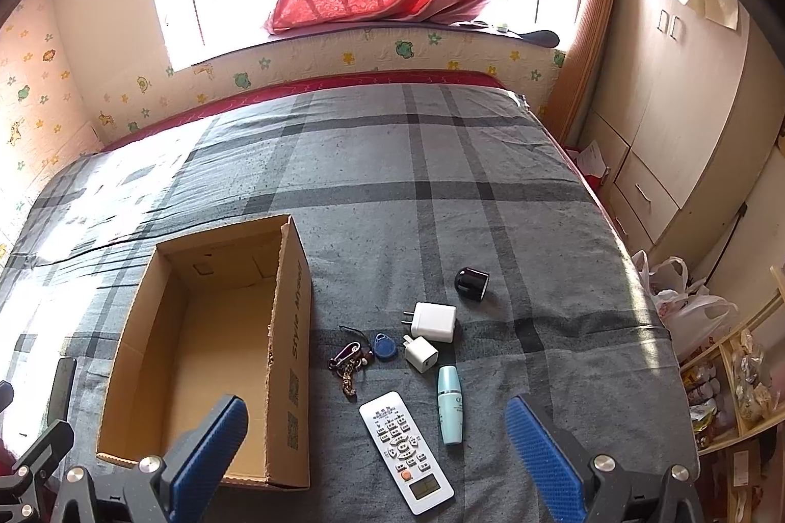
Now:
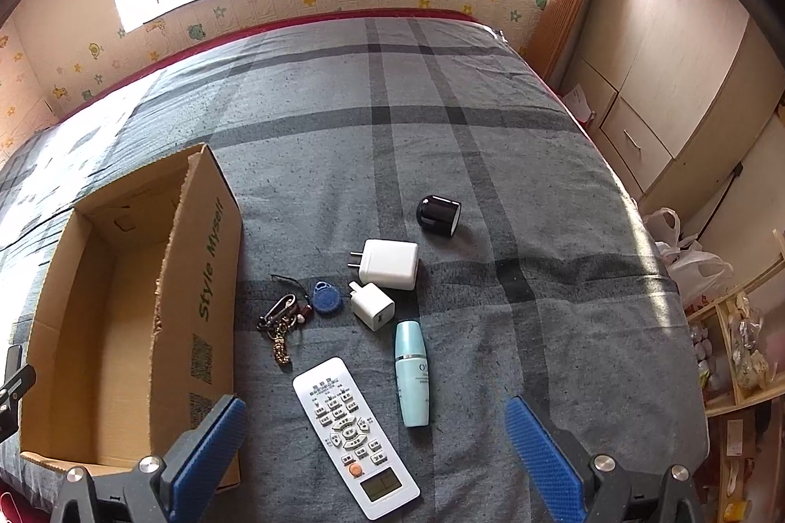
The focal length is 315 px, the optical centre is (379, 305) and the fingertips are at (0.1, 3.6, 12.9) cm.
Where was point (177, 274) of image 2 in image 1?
[280, 323]
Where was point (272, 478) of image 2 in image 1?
[338, 483]
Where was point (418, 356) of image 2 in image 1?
[455, 391]
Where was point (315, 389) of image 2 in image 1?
[377, 414]
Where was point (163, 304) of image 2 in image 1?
[274, 345]
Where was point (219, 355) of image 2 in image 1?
[301, 386]
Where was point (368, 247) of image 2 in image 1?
[418, 309]
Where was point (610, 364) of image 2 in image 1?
[603, 399]
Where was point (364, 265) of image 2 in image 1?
[415, 323]
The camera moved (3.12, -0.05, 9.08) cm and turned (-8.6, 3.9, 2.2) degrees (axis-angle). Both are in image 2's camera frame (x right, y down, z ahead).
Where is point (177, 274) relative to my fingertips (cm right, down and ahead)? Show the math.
Same point in image 1: (280, 323)
Lens distortion: too large to triangulate
Estimated depth ~ 19.1 cm
Right of the camera ~ -14.5 cm
Down from the camera ~ -2.3 cm
Offset = (right, down, depth) - fingertips = (-14.5, -2.3, 19.1) - (0.1, 3.6, 12.9) = (-14.6, -5.9, 6.2) cm
Between the fingers? no
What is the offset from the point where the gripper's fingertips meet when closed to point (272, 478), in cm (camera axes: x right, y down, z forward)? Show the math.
Same point in image 1: (338, 483)
Lens distortion: too large to triangulate
Estimated depth ~ 22.3 cm
Right of the camera ~ -8.9 cm
Down from the camera ~ 14.4 cm
Offset = (right, down, depth) - fingertips = (-8.9, 14.4, 22.3) - (0.1, 3.6, 12.9) = (-9.0, 10.8, 9.4) cm
Between the fingers? no
